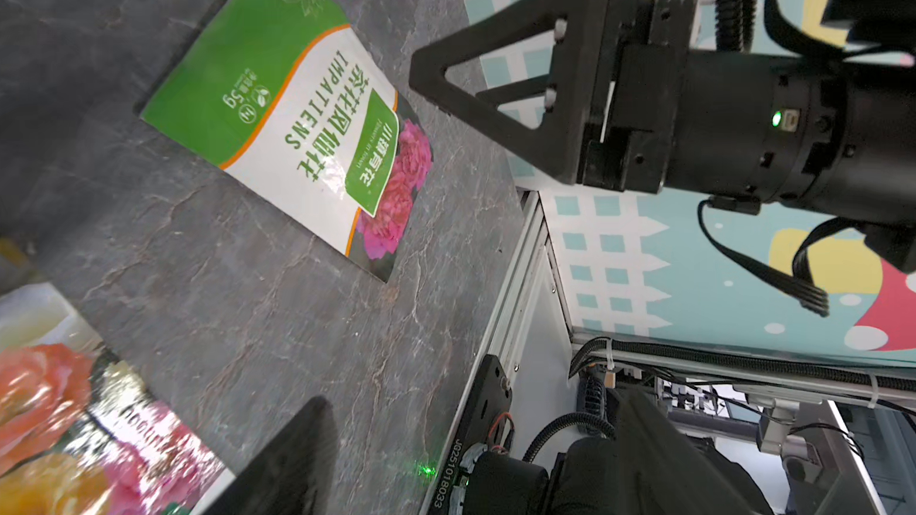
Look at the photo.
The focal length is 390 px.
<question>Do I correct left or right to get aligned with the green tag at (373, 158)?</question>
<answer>Left</answer>
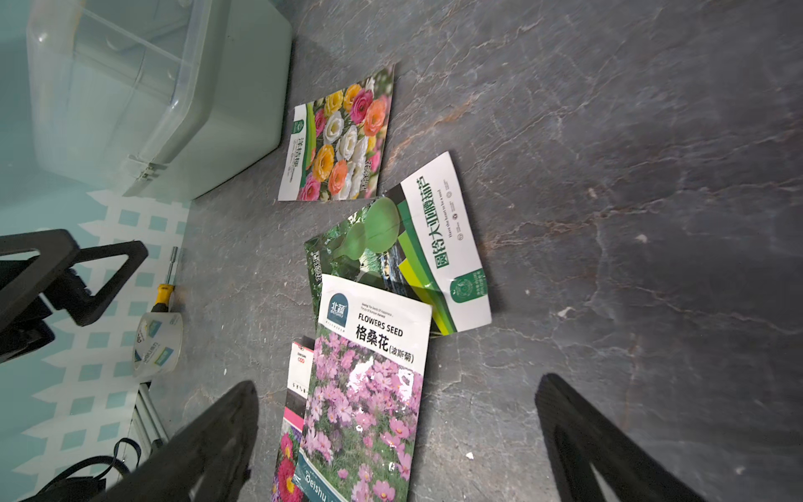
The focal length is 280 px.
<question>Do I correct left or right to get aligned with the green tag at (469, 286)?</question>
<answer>Right</answer>
